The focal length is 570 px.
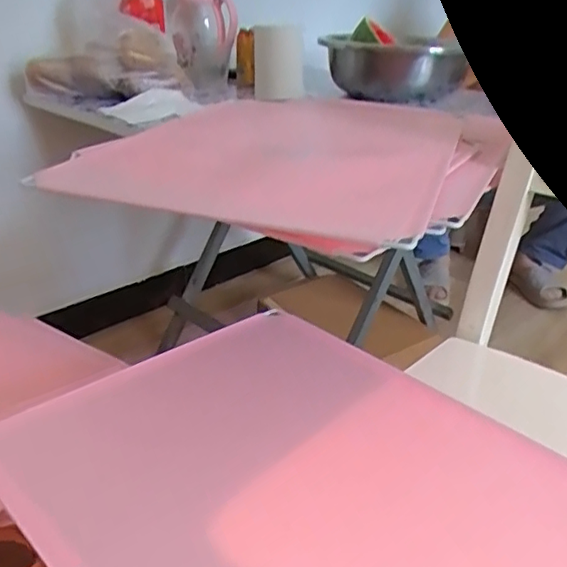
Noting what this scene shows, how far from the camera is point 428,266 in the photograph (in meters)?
1.645

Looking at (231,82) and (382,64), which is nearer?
(382,64)

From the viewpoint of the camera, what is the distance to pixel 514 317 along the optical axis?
1625mm

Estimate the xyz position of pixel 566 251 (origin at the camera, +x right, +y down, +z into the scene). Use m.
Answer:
(0.782, -0.089, 1.567)

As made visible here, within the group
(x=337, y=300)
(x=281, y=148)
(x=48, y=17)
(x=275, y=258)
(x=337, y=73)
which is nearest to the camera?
(x=281, y=148)

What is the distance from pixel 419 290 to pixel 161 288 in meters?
0.652

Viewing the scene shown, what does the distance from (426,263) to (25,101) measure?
111.7cm

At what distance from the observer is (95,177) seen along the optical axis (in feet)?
1.969

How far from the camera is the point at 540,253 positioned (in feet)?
5.395

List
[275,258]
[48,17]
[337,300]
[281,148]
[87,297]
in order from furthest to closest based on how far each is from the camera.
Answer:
[275,258], [337,300], [87,297], [48,17], [281,148]

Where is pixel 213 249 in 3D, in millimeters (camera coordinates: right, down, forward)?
(-158, -76, 1275)

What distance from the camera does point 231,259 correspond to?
1.593 meters

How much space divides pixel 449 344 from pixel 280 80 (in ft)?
2.150

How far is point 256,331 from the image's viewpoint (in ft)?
2.005

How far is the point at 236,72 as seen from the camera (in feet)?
4.048

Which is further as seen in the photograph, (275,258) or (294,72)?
(275,258)

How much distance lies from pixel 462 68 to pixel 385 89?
15.4 centimetres

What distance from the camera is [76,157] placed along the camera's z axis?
1.880ft

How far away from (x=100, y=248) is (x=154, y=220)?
11.3 centimetres

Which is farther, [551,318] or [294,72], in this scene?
[551,318]

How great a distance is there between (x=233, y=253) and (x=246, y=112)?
83.0cm

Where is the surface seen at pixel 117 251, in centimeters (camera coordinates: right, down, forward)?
(-31.9, -6.2, 109.3)

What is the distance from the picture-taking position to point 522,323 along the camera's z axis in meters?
1.598
